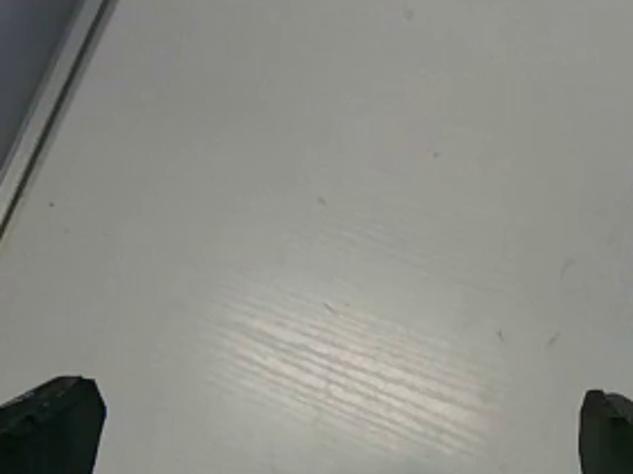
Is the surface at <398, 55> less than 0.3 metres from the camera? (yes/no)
No
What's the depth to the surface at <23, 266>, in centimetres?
~48.4 centimetres
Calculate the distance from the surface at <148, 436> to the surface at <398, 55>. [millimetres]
~242 millimetres
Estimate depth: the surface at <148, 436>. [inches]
~17.9 inches
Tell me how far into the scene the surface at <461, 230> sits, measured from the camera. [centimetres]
~46.5 centimetres
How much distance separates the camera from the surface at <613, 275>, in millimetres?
~451 millimetres
